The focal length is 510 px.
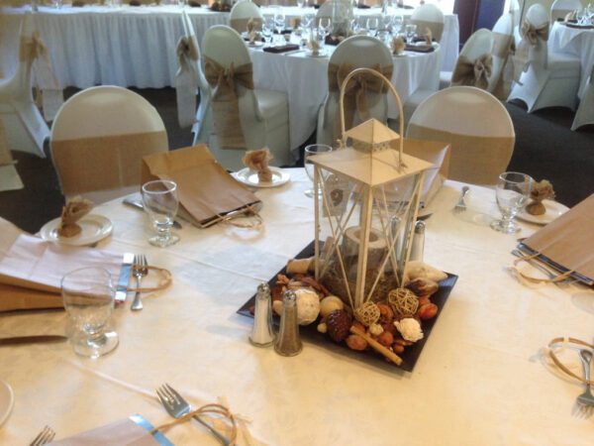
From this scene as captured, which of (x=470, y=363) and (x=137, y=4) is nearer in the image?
(x=470, y=363)

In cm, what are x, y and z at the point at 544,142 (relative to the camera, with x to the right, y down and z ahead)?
(195, -64, 399)

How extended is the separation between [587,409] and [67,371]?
28.4 inches

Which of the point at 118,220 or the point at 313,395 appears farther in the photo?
the point at 118,220

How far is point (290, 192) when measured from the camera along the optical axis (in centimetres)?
133

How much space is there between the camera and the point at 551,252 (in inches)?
40.2

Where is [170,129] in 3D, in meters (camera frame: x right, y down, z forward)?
(-1.01, -0.75, 4.04)

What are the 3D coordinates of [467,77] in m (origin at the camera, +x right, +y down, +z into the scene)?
(1.10, -0.93, 3.25)

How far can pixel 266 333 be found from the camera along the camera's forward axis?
0.78 m

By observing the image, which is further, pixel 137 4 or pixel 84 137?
pixel 137 4

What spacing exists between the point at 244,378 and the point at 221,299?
0.20m

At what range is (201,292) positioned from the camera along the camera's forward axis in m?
0.91

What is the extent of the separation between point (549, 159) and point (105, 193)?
3.23 m

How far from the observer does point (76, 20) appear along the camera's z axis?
14.7 feet

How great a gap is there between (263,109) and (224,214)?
1.87 m

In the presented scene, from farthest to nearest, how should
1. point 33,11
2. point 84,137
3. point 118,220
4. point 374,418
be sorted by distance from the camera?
point 33,11, point 84,137, point 118,220, point 374,418

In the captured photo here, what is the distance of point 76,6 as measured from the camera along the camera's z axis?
16.0 feet

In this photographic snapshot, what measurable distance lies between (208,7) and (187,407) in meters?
5.23

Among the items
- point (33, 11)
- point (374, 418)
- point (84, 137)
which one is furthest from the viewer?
point (33, 11)

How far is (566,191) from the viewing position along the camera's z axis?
3146mm

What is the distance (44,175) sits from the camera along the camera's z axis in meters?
3.17

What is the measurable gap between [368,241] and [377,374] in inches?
7.7

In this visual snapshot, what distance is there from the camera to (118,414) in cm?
65
